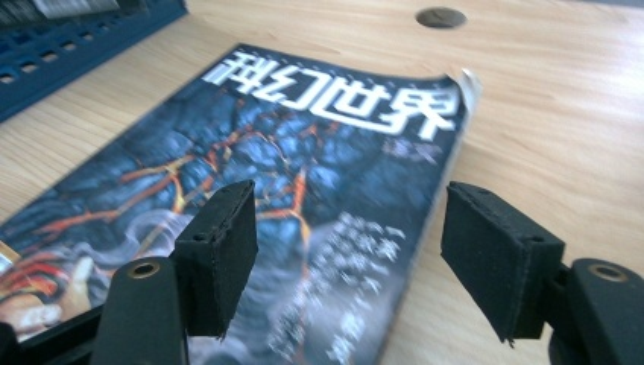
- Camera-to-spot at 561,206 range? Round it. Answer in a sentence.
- I'd say 18 cm.
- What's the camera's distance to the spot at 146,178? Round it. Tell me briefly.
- Around 17 cm.
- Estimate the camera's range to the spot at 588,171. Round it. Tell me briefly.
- About 20 cm from the camera.
